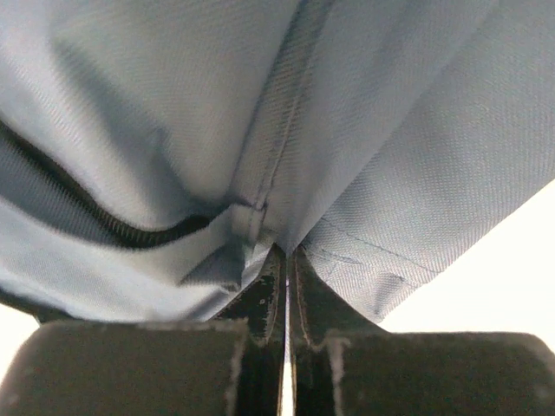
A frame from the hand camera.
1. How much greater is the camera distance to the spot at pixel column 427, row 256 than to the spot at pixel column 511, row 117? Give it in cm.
3.3
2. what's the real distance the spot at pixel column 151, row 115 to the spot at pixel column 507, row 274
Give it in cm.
17.2
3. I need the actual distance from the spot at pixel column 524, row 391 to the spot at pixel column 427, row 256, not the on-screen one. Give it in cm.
11.7
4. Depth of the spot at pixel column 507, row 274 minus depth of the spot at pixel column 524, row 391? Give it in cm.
14.5
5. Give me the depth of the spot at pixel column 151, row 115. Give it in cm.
11.2
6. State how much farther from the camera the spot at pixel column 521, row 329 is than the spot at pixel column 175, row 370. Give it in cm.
15.2
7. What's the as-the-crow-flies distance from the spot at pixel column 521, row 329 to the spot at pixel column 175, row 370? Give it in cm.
20.7
